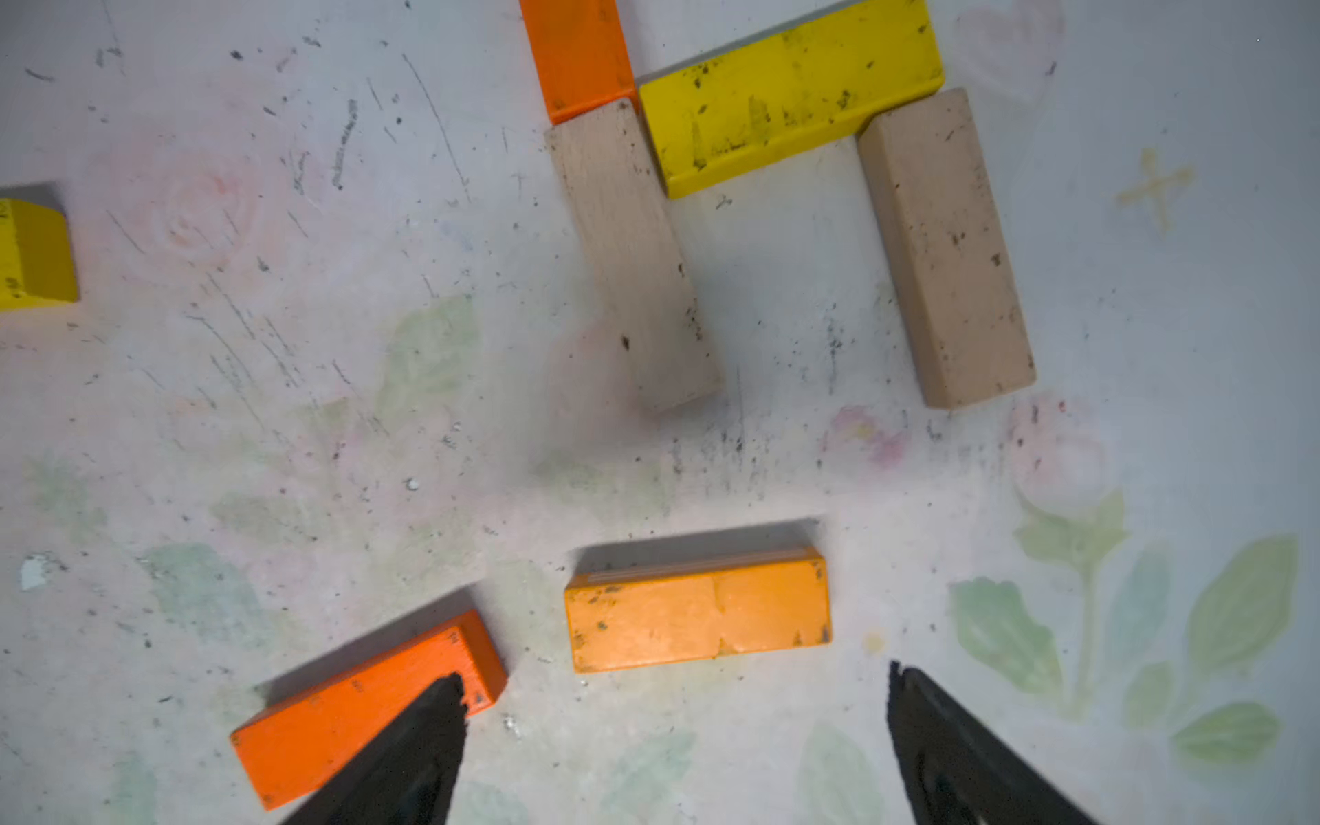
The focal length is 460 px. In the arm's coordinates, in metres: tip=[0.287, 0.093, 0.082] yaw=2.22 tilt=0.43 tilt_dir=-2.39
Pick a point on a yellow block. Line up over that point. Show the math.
Yellow block: pixel (795, 90)
Where the gripper would land: (676, 586)
Gap right in the picture: about 0.035 m
Gap up in the picture: about 0.145 m
Picture right, in the arm's axes = (cos(yaw), sin(yaw)) = (cos(2.22), sin(2.22)) = (-0.605, 0.797)
Picture up, in the arm's axes = (-sin(yaw), cos(yaw)) = (-0.797, -0.605)
Move = gap right * picture right + gap up * picture up = 0.035 * (-0.605, 0.797) + 0.145 * (-0.797, -0.605) = (-0.137, -0.060) m
Target = tip + move = (0.287, 0.093) + (-0.137, -0.060) = (0.150, 0.033) m
Length of the move = sqrt((-0.137)^2 + (-0.060)^2) = 0.150 m
Lined up already (within 0.02 m)? 0.150 >= 0.02, so no
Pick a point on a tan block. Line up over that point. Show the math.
Tan block: pixel (918, 144)
Where the gripper would land: (676, 586)
Gap right in the picture: about 0.074 m
Gap up in the picture: about 0.131 m
Picture right, in the arm's axes = (cos(yaw), sin(yaw)) = (cos(2.22), sin(2.22)) = (-0.605, 0.797)
Picture up, in the arm's axes = (-sin(yaw), cos(yaw)) = (-0.797, -0.605)
Move = gap right * picture right + gap up * picture up = 0.074 * (-0.605, 0.797) + 0.131 * (-0.797, -0.605) = (-0.149, -0.020) m
Target = tip + move = (0.287, 0.093) + (-0.149, -0.020) = (0.138, 0.073) m
Length of the move = sqrt((-0.149)^2 + (-0.020)^2) = 0.150 m
Lined up already (within 0.02 m)? 0.150 >= 0.02, so no
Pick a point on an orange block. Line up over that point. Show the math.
Orange block: pixel (300, 740)
Where the gripper would land: (676, 586)
Gap right in the picture: about -0.128 m
Gap up in the picture: about -0.053 m
Picture right, in the arm's axes = (cos(yaw), sin(yaw)) = (cos(2.22), sin(2.22)) = (-0.605, 0.797)
Picture up, in the arm's axes = (-sin(yaw), cos(yaw)) = (-0.797, -0.605)
Move = gap right * picture right + gap up * picture up = -0.128 * (-0.605, 0.797) + (-0.053) * (-0.797, -0.605) = (0.120, -0.070) m
Target = tip + move = (0.287, 0.093) + (0.120, -0.070) = (0.407, 0.023) m
Length of the move = sqrt(0.120^2 + (-0.070)^2) = 0.139 m
Lined up already (within 0.02 m)? 0.139 >= 0.02, so no
